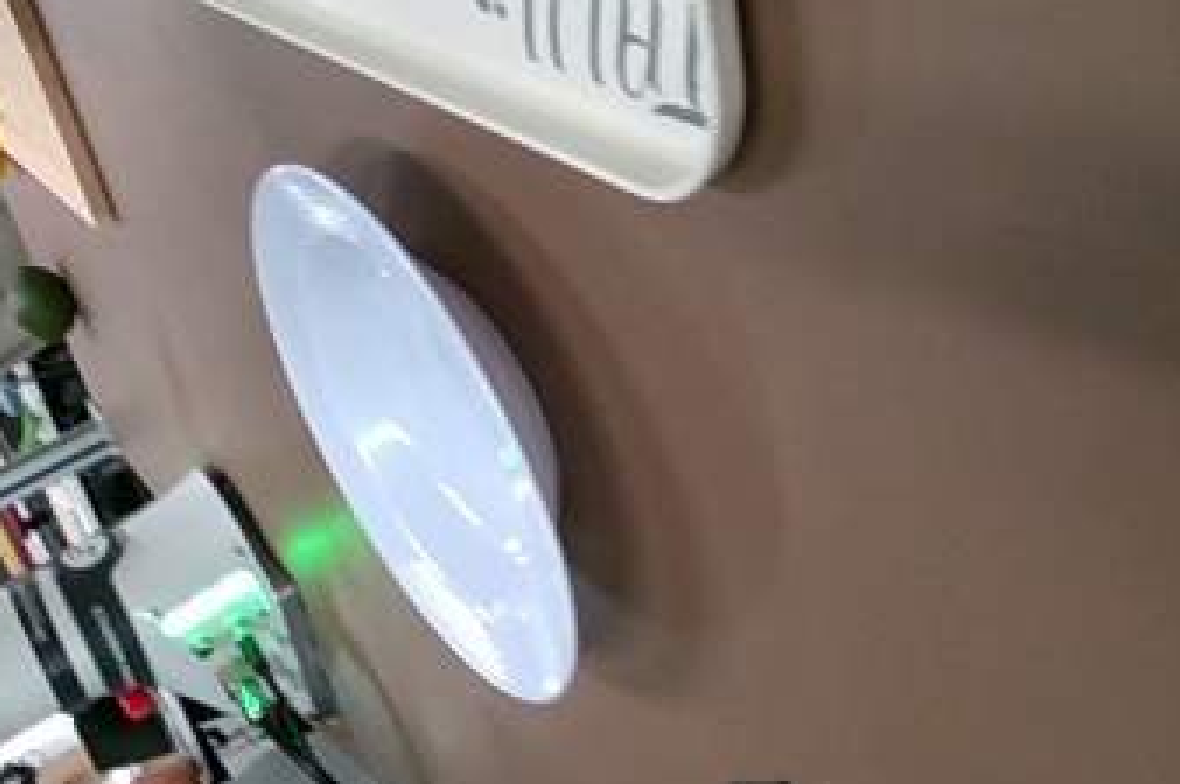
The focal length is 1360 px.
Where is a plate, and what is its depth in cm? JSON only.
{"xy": [411, 428], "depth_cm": 56.0}
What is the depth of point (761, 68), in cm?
28.6
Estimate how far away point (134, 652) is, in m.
1.02
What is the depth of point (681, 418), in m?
0.38
